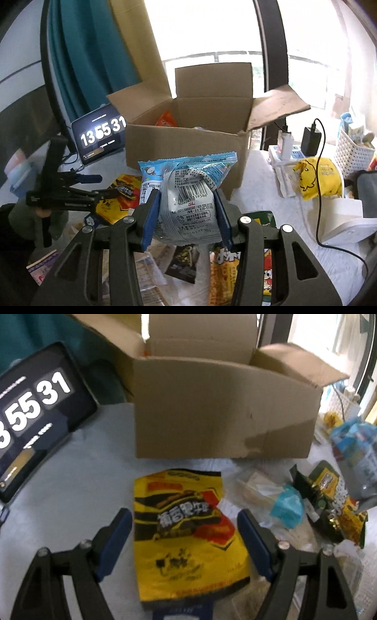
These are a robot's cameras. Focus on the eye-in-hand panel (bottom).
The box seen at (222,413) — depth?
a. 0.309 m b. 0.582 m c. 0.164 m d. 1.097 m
c
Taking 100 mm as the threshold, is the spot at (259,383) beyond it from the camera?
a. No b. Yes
b
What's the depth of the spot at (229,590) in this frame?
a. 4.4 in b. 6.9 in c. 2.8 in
a
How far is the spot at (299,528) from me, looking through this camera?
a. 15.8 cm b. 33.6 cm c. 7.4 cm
a
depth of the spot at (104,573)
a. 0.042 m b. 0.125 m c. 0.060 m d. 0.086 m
c
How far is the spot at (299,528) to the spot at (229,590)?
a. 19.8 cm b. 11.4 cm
b
